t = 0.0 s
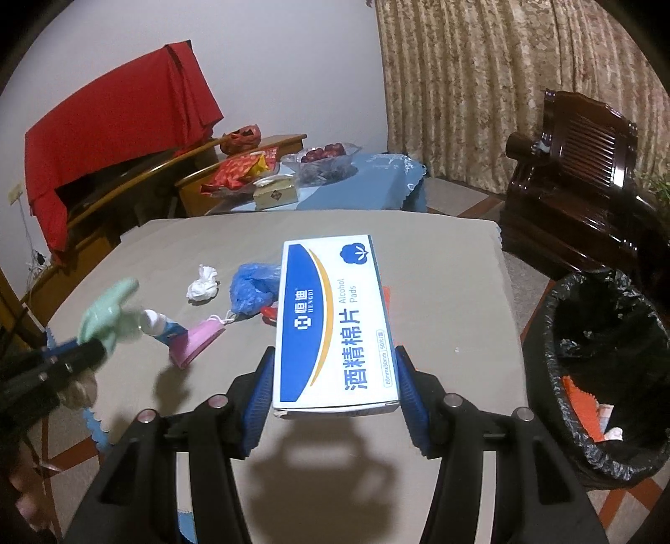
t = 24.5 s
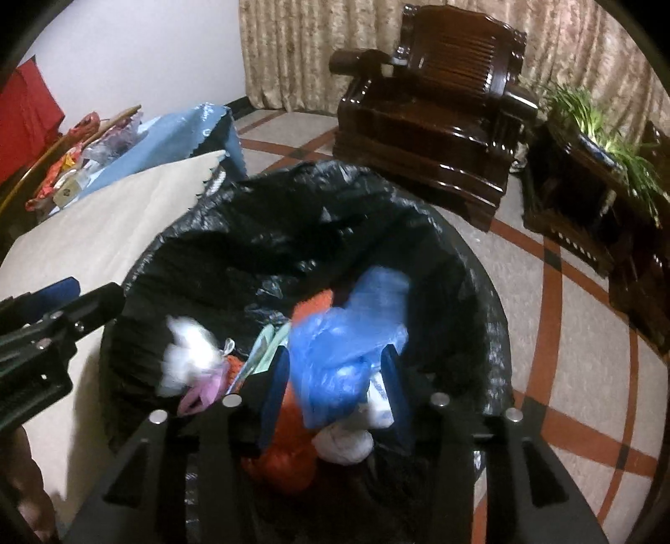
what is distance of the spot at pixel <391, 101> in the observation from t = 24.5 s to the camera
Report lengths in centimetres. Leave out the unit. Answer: 98.2
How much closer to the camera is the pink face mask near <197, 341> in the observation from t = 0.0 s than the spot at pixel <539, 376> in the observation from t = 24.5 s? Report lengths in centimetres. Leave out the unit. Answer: 27.1
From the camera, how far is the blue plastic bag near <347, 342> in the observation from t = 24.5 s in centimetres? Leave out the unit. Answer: 16.8
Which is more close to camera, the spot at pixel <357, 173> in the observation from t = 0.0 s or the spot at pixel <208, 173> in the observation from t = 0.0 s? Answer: spot at pixel <357, 173> in the observation from t = 0.0 s
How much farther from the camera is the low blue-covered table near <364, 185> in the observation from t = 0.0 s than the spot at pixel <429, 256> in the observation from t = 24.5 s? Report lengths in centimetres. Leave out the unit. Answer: 50.8
